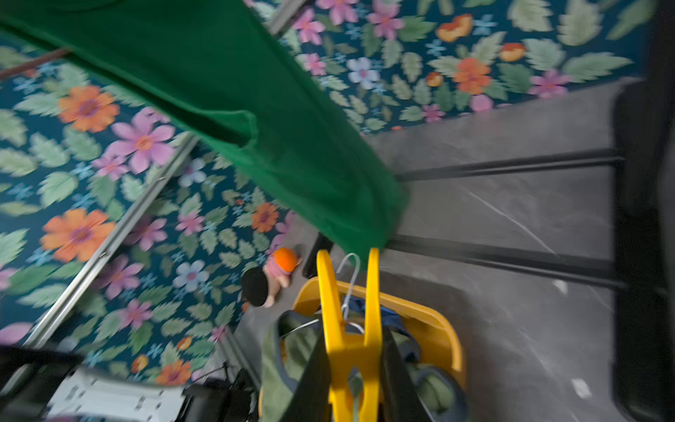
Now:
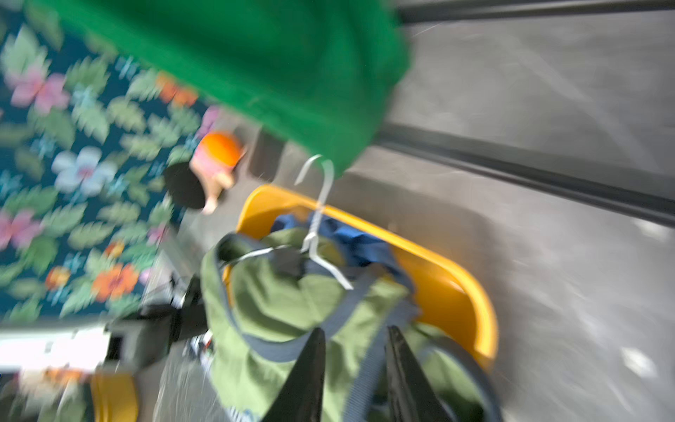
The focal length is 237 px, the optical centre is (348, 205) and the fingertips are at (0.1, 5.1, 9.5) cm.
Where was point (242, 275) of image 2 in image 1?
[294, 338]
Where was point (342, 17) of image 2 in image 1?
[365, 180]
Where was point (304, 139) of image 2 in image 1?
[344, 241]
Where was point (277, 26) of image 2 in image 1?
[331, 184]
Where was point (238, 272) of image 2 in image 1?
[291, 336]
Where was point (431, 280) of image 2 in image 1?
[431, 343]
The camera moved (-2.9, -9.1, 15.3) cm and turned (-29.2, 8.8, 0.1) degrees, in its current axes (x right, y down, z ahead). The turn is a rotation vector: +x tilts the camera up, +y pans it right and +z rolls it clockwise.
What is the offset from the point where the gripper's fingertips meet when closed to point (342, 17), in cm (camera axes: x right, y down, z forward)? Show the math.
Same point in image 1: (365, 180)
Lens distortion: small, but non-square pixels can throw off triangulation
Depth ≈ 22.1 cm
Right of the camera ≈ -0.6 cm
Down from the camera ≈ -16.4 cm
Offset = (right, down, depth) − fingertips = (-0.6, -16.4, 22.1) − (0.1, 5.1, 9.5) = (-0.7, -21.5, 12.6) cm
Would closing now pinch that exact spot? no
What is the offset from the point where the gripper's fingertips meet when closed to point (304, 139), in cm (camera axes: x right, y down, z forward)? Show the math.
Same point in image 1: (344, 241)
Lens distortion: small, but non-square pixels can throw off triangulation
Depth ≈ 22.5 cm
Right of the camera ≈ -4.2 cm
Down from the camera ≈ -5.9 cm
Offset = (right, down, depth) − fingertips = (-4.2, -5.9, 22.5) − (0.1, 5.1, 9.5) = (-4.3, -11.0, 13.0) cm
Would closing now pinch that exact spot? no
